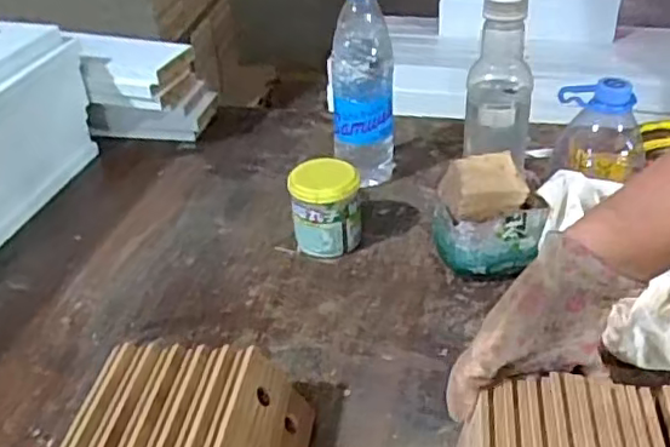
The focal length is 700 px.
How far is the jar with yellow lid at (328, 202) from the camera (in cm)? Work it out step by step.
Edge pixels: (324, 157), (324, 259)
Real span: about 9.8 cm
Span in pixels = 259 - 157 = 102 px
Distance from the camera = focal length * real span / span in pixels = 700 * 9.8 / 102 = 67.3 cm
